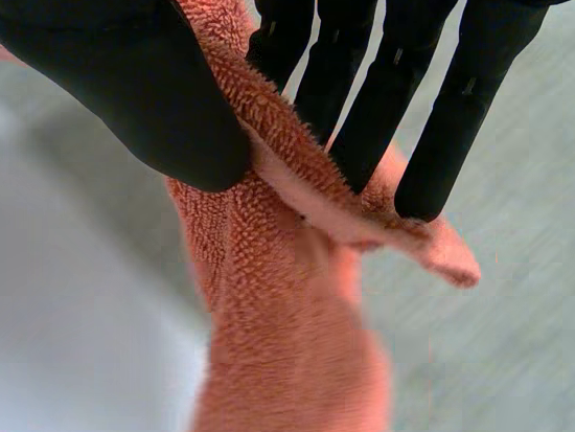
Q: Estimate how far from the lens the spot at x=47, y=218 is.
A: About 58.8 cm from the camera.
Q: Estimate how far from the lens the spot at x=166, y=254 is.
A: About 59.5 cm from the camera.
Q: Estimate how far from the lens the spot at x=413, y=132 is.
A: About 50.1 cm from the camera.
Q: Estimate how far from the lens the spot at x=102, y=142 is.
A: About 66.3 cm from the camera.
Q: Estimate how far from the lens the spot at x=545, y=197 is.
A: About 43.8 cm from the camera.
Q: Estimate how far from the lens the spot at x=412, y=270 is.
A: About 47.5 cm from the camera.
